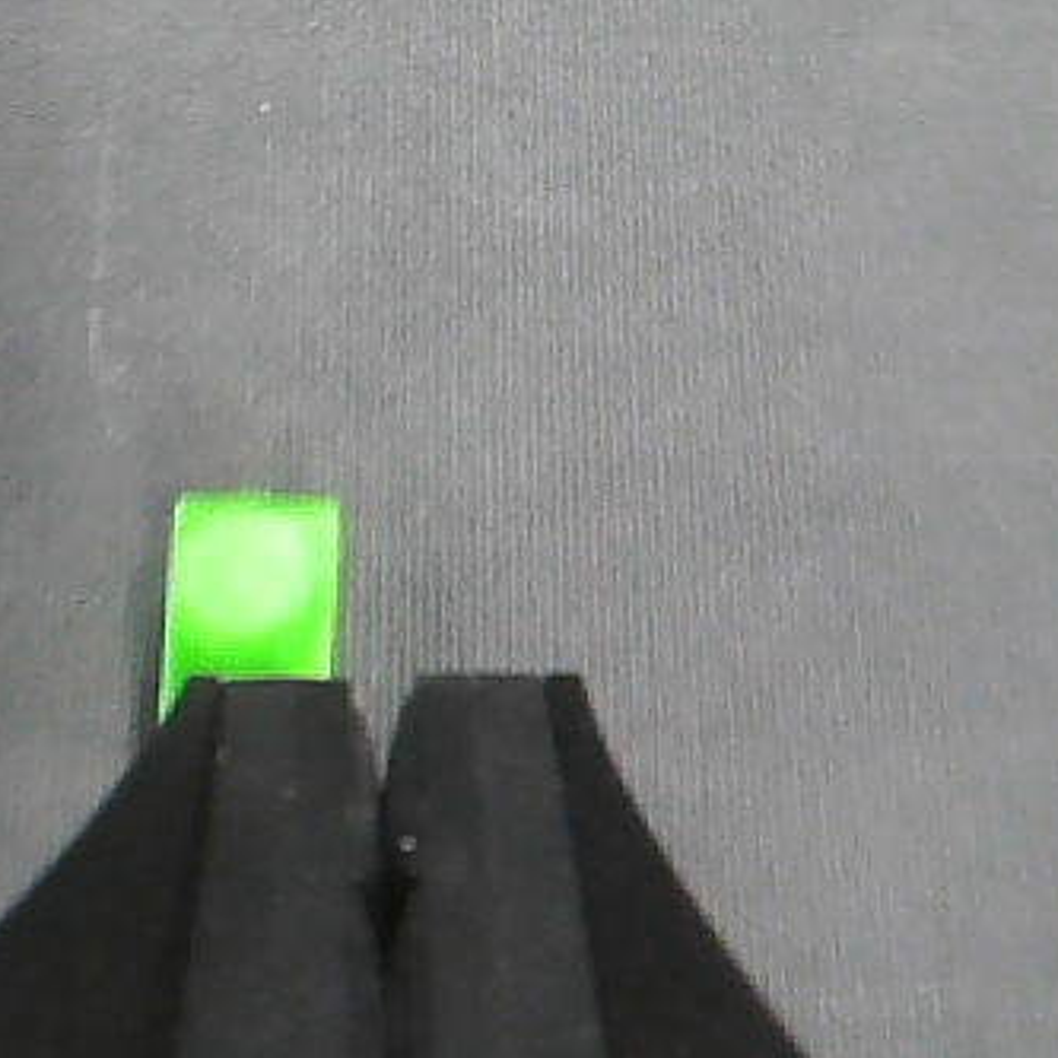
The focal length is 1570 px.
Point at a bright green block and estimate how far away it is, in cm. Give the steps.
Pixel: (252, 586)
Edges: (166, 603), (338, 603)
Size in pixels = 338 - 166 = 172 px
Actual size ≈ 3.0 cm
Depth = focal length * actual size / size in pixels = 1570 * 3.0 / 172 = 27.4 cm
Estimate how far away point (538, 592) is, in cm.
32.5
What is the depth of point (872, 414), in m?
0.335
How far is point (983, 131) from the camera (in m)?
0.352
